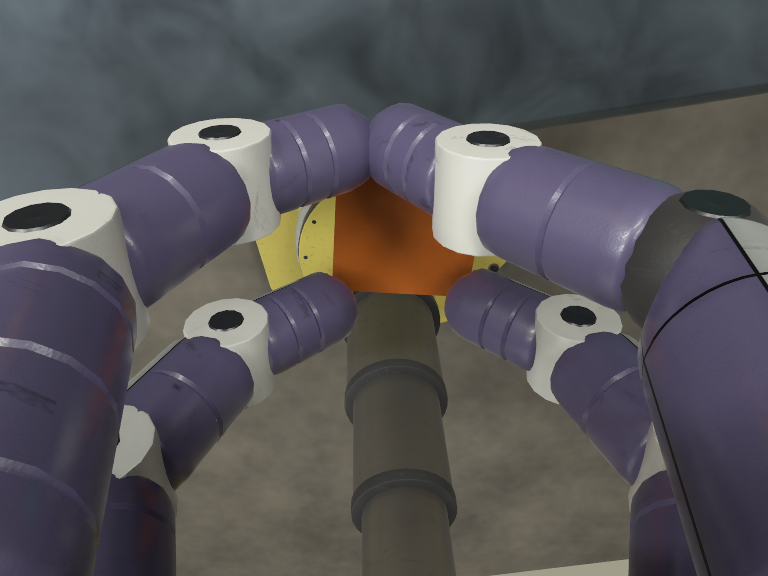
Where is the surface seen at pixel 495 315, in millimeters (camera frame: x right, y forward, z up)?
(36, 196, -9)

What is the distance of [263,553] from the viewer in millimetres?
2065

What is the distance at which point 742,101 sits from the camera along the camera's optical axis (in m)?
1.238

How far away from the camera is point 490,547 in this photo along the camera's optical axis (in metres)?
2.094

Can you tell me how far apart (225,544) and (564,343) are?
83.27 inches

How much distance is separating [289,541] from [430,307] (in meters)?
1.356

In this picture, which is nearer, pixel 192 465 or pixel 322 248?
pixel 192 465

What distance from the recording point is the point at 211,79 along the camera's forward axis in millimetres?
325

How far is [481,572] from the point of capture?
2.180 meters

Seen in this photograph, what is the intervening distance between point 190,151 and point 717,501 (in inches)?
4.86

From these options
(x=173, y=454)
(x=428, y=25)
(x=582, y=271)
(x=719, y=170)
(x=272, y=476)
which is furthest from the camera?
(x=272, y=476)

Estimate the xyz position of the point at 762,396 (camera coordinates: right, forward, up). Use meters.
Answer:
(0.045, 0.072, -0.013)

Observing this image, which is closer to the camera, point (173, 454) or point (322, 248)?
point (173, 454)

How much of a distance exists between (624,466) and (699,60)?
0.875 ft

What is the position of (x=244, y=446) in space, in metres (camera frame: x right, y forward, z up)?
(-0.406, 1.762, -0.461)

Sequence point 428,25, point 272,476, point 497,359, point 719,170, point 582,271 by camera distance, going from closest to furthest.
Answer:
point 582,271
point 428,25
point 719,170
point 497,359
point 272,476

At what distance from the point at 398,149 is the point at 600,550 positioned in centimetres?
231.6

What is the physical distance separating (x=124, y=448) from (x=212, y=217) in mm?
58

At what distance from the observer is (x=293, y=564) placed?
6.916 feet

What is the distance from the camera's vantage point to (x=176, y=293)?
57.17 inches

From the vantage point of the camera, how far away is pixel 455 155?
5.54 inches

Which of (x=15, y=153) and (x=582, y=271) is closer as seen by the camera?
(x=582, y=271)

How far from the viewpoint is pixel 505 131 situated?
0.501 ft
